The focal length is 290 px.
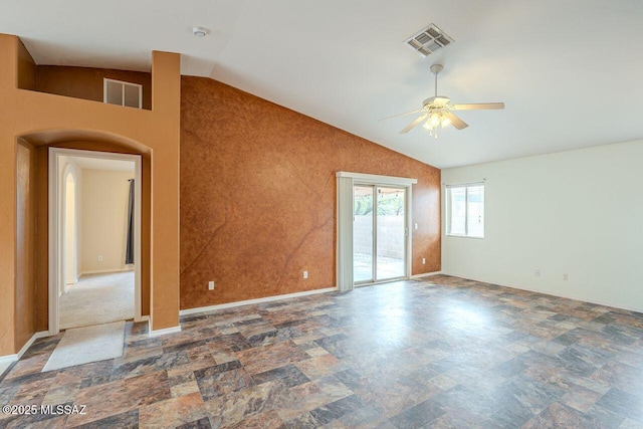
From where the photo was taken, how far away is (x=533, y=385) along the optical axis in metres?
2.53

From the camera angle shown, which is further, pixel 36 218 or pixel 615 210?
pixel 615 210

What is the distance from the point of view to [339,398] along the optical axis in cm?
234

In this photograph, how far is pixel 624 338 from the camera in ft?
11.4

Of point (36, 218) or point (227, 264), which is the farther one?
point (227, 264)

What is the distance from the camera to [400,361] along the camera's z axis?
294cm

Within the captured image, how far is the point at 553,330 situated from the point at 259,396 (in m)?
3.73

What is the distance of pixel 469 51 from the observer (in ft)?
9.85

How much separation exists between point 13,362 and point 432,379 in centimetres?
400

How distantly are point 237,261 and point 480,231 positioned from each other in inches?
207

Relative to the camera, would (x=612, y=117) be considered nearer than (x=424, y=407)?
No

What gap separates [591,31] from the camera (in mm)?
2527

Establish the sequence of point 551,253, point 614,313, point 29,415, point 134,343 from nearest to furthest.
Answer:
point 29,415 → point 134,343 → point 614,313 → point 551,253

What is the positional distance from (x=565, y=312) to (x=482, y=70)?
12.4ft

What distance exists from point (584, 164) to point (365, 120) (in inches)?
148

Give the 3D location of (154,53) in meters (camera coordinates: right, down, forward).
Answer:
(-2.02, -1.94, 3.52)

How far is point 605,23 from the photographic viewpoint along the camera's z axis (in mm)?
2428

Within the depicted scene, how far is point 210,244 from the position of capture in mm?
4422

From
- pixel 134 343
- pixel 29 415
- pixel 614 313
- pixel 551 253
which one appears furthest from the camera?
pixel 551 253

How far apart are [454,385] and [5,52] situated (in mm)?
5275

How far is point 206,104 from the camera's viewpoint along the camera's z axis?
441cm

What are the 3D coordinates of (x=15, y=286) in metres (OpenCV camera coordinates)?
(-3.03, 0.72, 2.89)

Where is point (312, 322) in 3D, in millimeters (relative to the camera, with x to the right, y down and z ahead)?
(-117, 1471, 3998)
